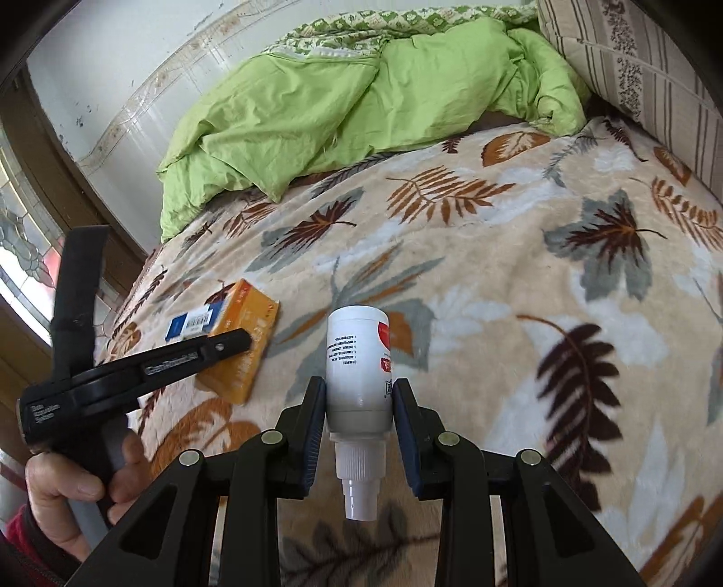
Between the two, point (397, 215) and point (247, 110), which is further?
point (247, 110)

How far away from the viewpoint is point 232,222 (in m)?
0.489

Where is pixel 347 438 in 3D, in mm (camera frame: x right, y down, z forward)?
(-4, 52, 105)

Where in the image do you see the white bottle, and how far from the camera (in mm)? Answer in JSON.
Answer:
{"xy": [359, 361], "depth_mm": 114}

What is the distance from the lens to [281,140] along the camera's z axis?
421 mm

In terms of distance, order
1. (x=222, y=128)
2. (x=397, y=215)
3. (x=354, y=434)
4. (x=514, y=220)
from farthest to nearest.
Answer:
(x=222, y=128)
(x=397, y=215)
(x=514, y=220)
(x=354, y=434)

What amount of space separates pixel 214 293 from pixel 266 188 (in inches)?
9.06

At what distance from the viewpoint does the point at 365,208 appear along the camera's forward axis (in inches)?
13.33

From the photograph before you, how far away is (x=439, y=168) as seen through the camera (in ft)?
1.132

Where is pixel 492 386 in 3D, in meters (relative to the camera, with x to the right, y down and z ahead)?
(0.081, 0.045, 0.148)

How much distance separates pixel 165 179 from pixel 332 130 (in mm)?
538

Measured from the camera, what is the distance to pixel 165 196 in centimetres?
59.6

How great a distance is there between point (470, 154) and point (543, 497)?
0.431 m

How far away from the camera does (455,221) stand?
255 mm

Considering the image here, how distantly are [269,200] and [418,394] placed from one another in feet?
1.510

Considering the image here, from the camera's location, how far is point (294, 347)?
0.233 metres

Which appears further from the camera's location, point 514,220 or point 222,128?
point 222,128

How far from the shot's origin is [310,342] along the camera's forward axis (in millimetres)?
231
